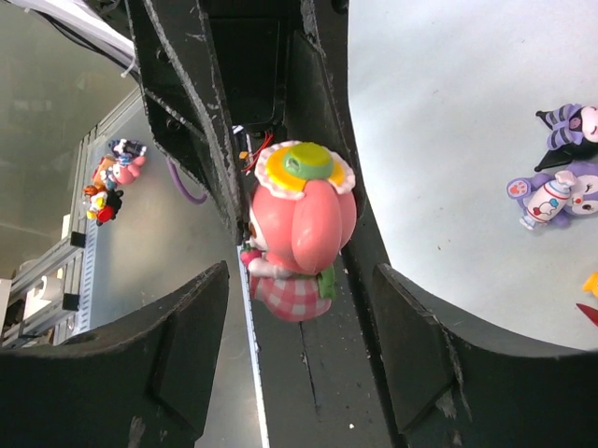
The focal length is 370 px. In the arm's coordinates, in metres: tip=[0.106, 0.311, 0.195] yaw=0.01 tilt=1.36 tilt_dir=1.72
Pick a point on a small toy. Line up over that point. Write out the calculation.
Small toy: at (302, 210)
Spot straight below the gripper: (300, 267)
Gap right in the image ≈ 0.028 m
Gap up in the image ≈ 0.003 m
Image right, in the arm's axes = (cos(yaw), sin(yaw)) = (cos(0.01), sin(0.01)) = (1.000, 0.010)
Image up, in the arm's axes = (-sin(yaw), cos(yaw)) = (-0.010, 1.000)
Move = gap right · image right + gap up · image up = 0.028 · (1.000, 0.010) + 0.003 · (-0.010, 1.000) = (0.028, 0.003) m
New position = tip + move = (0.106, 0.311) + (0.028, 0.003) = (0.134, 0.314) m
Length of the move = √(0.028² + 0.003²) = 0.028 m
Lined up to begin with (within 0.02 m)? 0.028 ≥ 0.02, so no
